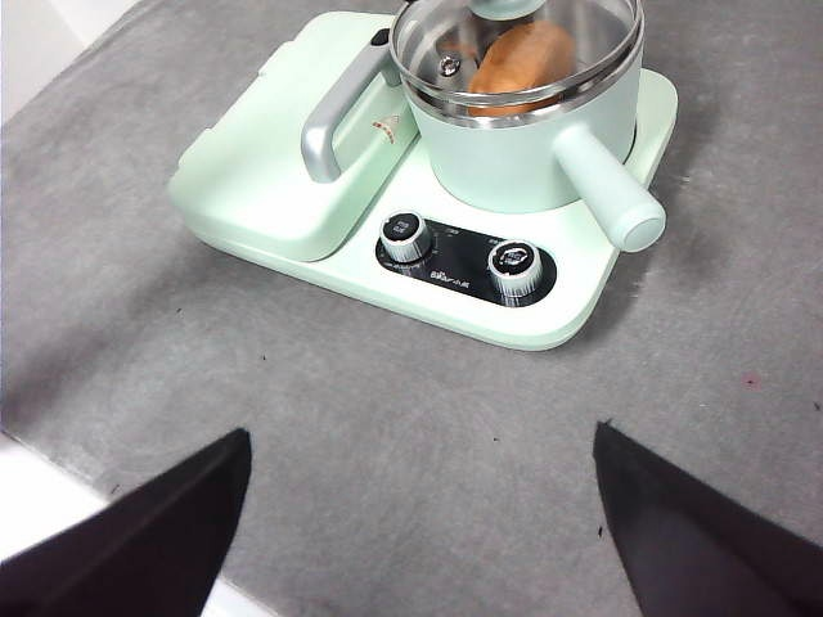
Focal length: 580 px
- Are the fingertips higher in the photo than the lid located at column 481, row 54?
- No.
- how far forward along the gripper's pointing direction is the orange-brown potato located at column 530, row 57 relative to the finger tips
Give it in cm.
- Approximately 30.0 centimeters.
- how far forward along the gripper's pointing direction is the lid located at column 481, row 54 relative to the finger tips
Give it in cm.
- Approximately 31.4 centimeters.
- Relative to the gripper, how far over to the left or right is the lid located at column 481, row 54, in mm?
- 39 millimeters right.
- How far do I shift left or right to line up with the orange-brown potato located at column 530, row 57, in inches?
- 2.7 inches right.
